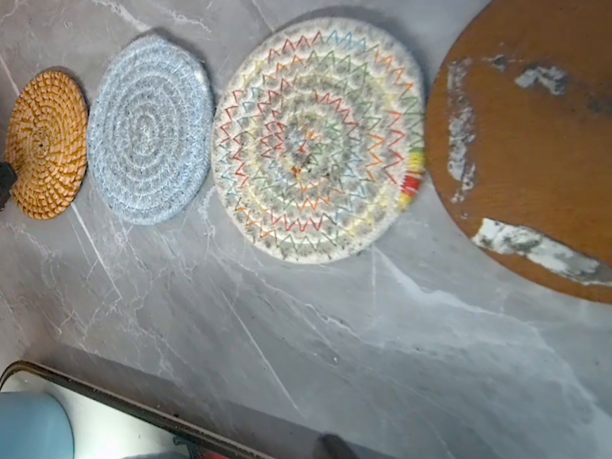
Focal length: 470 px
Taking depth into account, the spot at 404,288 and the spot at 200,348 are 11.2 centimeters apart.
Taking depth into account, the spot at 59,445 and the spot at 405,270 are 24.2 centimeters apart.
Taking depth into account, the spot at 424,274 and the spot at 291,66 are 10.4 centimeters apart.
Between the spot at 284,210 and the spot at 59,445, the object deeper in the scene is the spot at 59,445.
